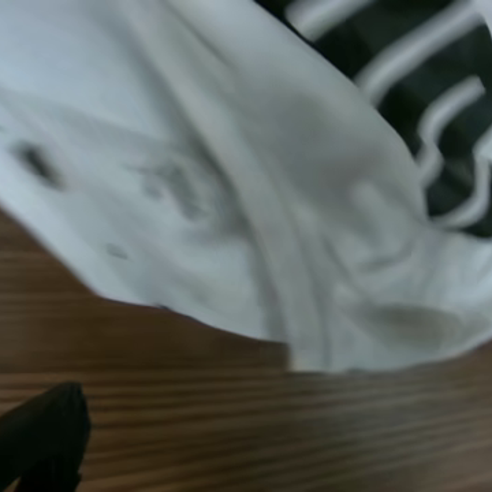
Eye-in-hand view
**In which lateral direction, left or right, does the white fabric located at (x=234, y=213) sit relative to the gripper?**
Easy: left.

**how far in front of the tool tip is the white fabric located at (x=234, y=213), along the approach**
The white fabric located at (x=234, y=213): 3in.

